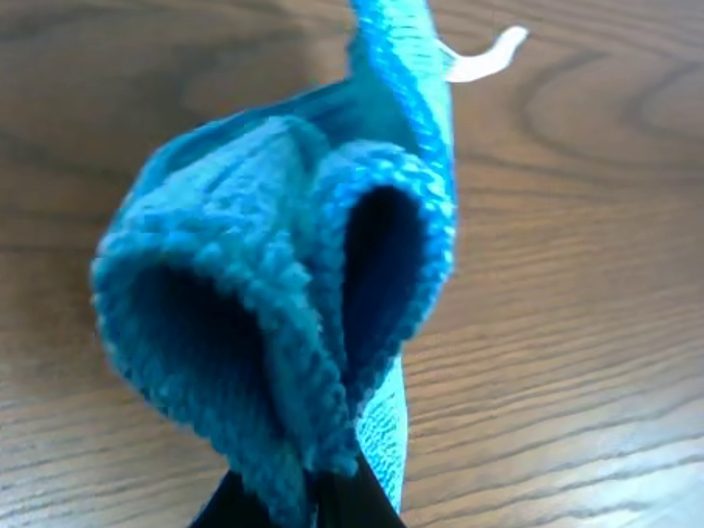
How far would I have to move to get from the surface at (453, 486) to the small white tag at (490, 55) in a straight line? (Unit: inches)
Roughly 9 in.
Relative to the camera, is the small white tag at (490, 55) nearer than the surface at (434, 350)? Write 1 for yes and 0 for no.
0
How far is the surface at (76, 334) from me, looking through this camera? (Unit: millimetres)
The depth is 173 mm.
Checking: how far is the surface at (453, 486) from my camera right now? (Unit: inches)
I'd say 10 in.
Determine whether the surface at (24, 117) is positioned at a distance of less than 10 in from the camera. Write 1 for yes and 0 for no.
1
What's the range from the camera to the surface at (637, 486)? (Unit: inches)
Looks like 13 in.
